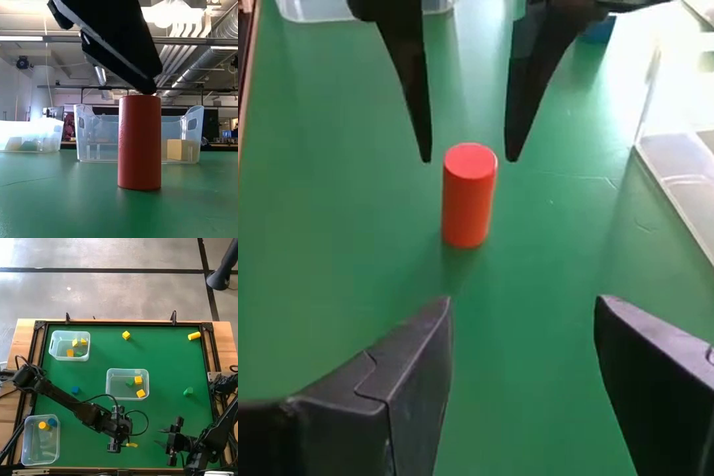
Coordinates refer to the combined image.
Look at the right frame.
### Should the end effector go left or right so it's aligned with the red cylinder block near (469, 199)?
left

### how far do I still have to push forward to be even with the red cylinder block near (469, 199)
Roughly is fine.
0.13 meters

